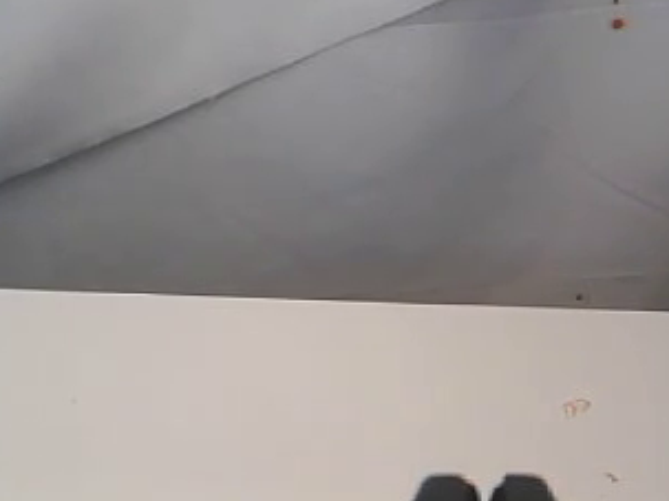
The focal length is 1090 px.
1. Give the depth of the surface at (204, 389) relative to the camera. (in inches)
24.3 in, roughly.
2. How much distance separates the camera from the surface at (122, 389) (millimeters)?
The camera is 622 mm from the surface at (122, 389).
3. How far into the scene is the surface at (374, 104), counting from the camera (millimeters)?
I'd estimate 973 mm.
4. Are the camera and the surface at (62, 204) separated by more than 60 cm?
yes
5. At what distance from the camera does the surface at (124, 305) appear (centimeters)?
The depth is 72.9 cm.
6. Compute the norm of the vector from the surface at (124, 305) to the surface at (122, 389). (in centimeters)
Straight line: 11.6 cm.
